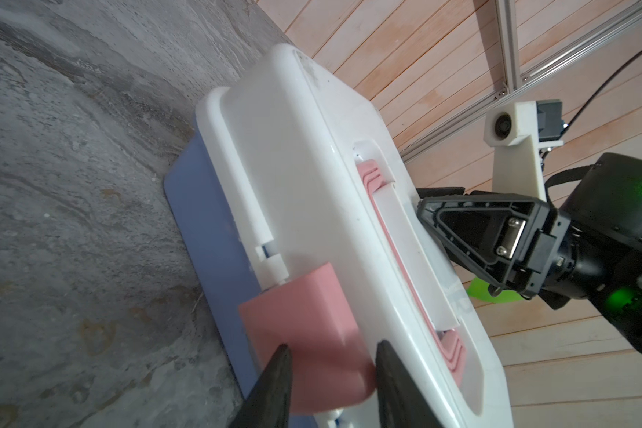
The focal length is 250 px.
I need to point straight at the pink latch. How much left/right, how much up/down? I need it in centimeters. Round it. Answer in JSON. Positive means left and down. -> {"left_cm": 1, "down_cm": -1}
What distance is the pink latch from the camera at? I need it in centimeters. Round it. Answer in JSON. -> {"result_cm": 9}
